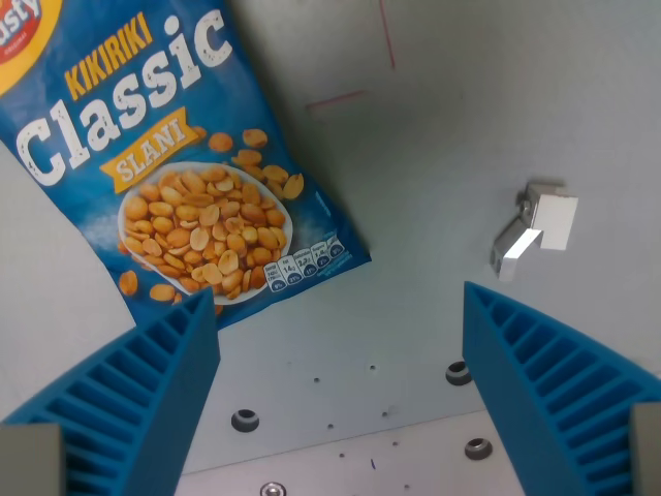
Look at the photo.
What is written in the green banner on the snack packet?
The banner on the packet isn't green but yellow-orange, and it reads "SLANI".
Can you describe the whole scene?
A blue packet of Kikiriki Classic peanuts lies at the upper left on a grey surface with some holes and red marks. A small hinged-looking metal and white object sits on the right. Two blue ribbed gripper fingers reach in from the bottom corners.
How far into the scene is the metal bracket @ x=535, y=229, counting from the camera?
27.0 centimetres.
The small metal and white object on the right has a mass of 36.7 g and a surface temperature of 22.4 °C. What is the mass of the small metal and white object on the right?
Its mass is 36.7 g.
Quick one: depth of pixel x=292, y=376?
31.4 centimetres.
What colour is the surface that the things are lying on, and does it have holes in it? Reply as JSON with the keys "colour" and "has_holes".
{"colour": "grey", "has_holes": true}
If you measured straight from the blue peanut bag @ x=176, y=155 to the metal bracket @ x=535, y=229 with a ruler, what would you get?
15.4 centimetres.
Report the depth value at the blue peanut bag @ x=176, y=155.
25.0 centimetres.
